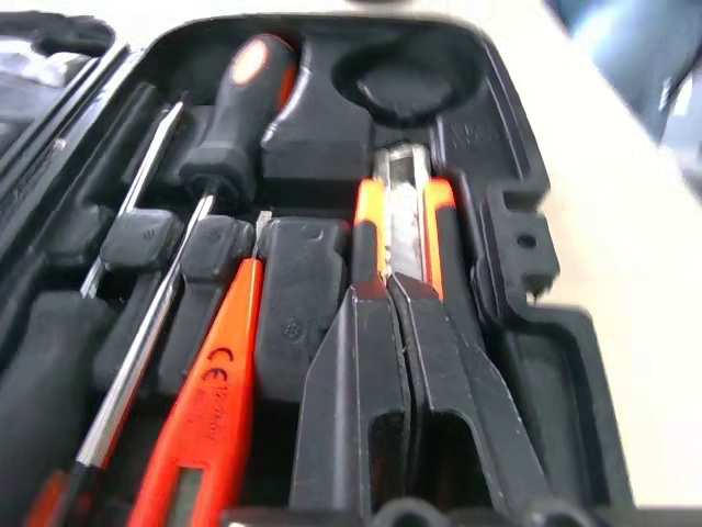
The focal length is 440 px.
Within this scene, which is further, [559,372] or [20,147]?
[20,147]

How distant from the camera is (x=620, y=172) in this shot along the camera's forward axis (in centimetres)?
16.1

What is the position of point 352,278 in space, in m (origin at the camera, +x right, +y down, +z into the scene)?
(0.000, 0.003, 0.113)

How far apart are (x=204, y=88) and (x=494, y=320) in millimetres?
151

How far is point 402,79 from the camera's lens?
172mm

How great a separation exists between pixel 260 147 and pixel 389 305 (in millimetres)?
85

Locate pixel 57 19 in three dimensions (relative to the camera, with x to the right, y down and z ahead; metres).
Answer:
(-0.131, -0.111, 0.192)

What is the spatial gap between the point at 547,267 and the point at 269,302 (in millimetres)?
67

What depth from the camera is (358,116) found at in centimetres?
14.9

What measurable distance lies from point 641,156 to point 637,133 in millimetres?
14

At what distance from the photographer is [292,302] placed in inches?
4.12

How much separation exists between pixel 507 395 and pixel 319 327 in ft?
0.16

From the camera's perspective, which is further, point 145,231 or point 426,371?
point 145,231

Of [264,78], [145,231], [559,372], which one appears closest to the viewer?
[559,372]

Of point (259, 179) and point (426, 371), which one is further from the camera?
point (259, 179)

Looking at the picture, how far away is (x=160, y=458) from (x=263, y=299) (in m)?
0.04

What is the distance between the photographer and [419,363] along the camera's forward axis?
0.211ft

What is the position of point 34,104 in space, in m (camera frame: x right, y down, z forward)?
(-0.115, -0.059, 0.156)

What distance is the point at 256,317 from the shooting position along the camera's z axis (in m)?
0.10

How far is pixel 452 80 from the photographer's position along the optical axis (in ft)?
0.56

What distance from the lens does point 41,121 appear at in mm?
143

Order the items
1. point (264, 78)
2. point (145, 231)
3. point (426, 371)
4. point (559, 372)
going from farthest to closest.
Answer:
point (264, 78), point (145, 231), point (559, 372), point (426, 371)

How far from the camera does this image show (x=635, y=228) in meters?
0.14
